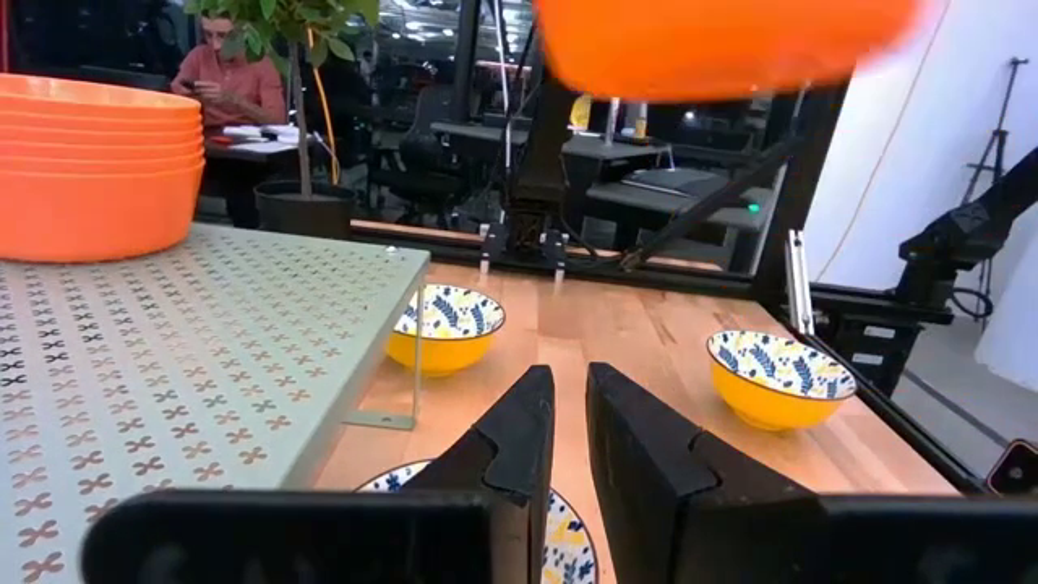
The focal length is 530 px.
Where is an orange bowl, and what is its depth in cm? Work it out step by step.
Position in the image: (77, 218)
Edge pixels: (101, 175), (103, 260)
Size in pixels = sqrt((103 - 101)**2 + (260 - 175)**2) = 85 px
Actual size ~ 4.3 cm
Distance = focal length * actual size / size in pixels = 530 * 4.3 / 85 = 26.8 cm
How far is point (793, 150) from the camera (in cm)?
67.4
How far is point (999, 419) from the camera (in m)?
2.097
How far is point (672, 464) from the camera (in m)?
0.065
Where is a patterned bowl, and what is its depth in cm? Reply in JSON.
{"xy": [571, 560], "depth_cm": 24.8}
